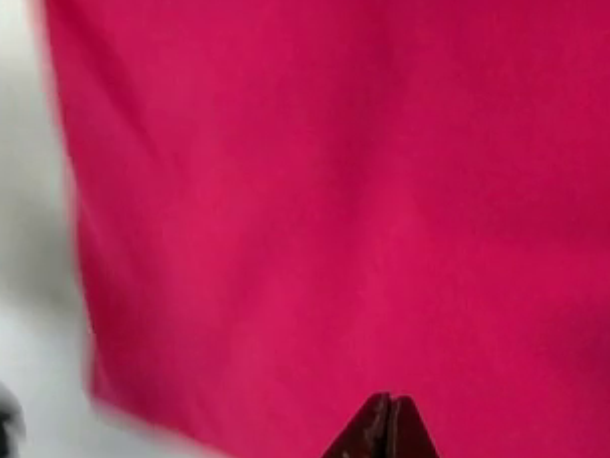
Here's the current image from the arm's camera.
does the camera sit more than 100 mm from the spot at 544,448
yes
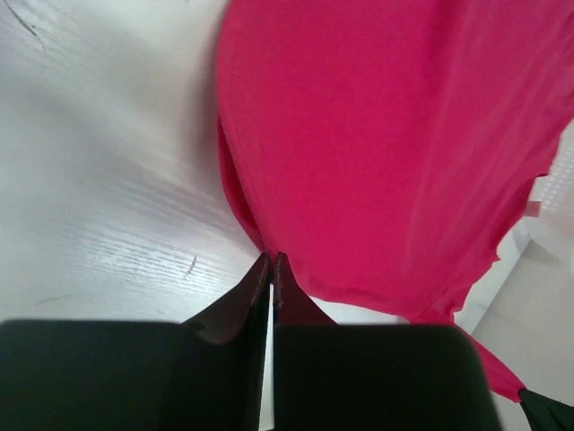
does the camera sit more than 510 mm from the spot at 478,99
no
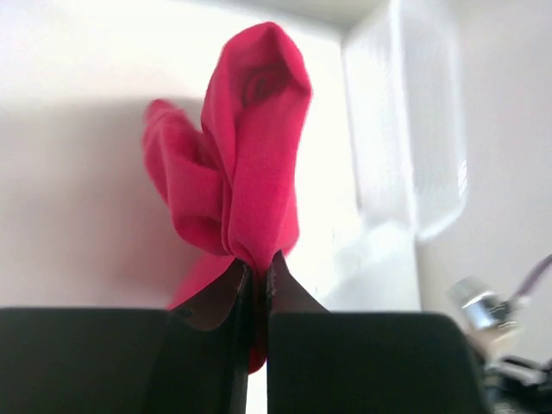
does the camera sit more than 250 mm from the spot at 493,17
yes
